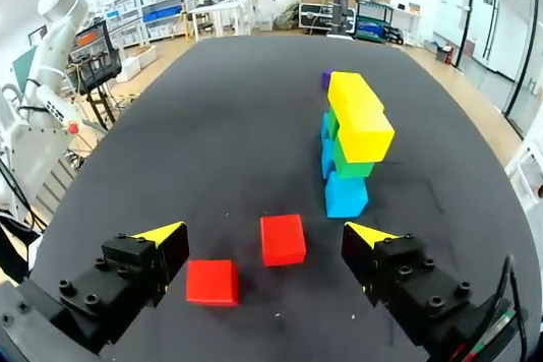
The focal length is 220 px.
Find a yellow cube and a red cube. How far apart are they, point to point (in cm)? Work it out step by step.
Yellow cube: at (366, 134), depth: about 13.0 cm
Red cube: at (283, 236), depth: about 13.9 cm
Offset across the image: about 8.8 cm
Depth offset = 13.9 - 13.0 = 0.9 cm
Straight-line distance = sqrt(offset across the image^2 + depth offset^2) = sqrt(8.8^2 + 0.9^2) = 8.8 cm
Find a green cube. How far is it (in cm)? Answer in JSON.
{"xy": [346, 170], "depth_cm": 16.1}
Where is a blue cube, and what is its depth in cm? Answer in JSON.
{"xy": [346, 195], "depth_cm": 16.4}
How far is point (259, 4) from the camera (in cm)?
330.3
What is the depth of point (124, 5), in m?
3.002
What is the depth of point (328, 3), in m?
2.888
